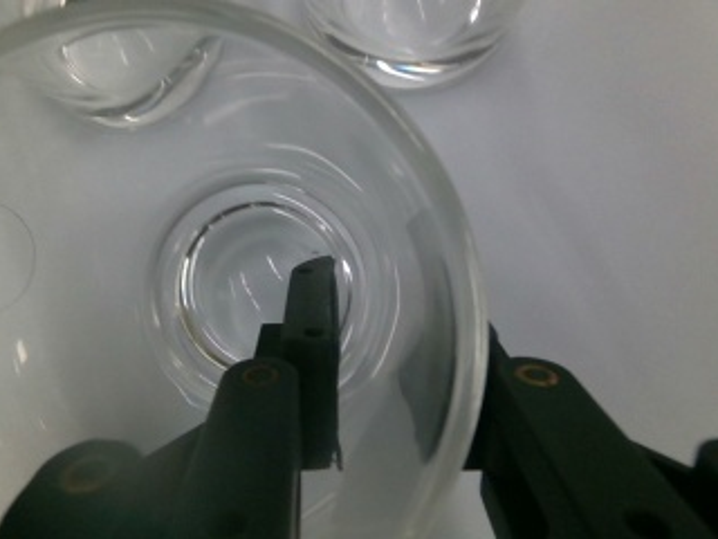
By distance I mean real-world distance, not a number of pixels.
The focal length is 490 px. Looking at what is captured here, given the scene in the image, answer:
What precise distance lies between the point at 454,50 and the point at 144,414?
14.0cm

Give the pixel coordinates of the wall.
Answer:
[445, 337]

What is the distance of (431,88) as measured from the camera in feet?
0.492

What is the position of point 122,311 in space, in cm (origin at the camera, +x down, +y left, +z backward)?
(1.2, 7.1, -14.0)

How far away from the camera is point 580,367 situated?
0.138 metres

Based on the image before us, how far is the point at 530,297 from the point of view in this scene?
0.141 metres

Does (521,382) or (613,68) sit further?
(613,68)

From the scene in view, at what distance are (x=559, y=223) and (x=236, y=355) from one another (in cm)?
9.9

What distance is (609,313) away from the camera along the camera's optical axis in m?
0.140

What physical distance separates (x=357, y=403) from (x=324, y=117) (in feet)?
0.251

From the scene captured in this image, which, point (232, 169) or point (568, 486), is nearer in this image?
point (568, 486)

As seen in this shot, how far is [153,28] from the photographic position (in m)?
0.149

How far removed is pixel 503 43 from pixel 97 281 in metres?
0.143

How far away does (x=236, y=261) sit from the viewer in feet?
0.469

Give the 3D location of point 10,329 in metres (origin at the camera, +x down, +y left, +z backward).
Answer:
(0.018, 0.106, -0.139)

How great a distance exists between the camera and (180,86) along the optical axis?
0.148m

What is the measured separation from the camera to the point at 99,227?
14.4 cm
